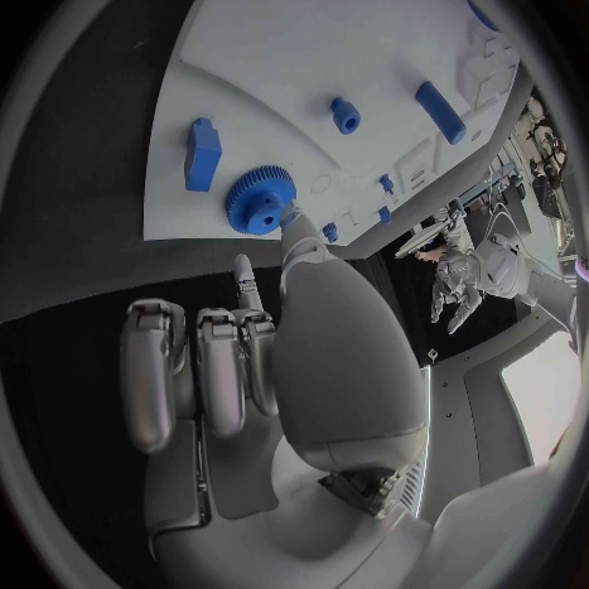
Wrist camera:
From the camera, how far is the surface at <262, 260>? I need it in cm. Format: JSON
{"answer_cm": 27.5}

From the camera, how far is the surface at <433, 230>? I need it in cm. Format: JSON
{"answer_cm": 118.9}

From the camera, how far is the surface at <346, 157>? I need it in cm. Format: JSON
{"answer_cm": 11.9}

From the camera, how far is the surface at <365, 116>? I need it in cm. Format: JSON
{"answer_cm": 8.7}

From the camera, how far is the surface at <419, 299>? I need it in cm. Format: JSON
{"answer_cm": 237.6}

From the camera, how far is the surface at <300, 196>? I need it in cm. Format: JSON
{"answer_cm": 15.8}

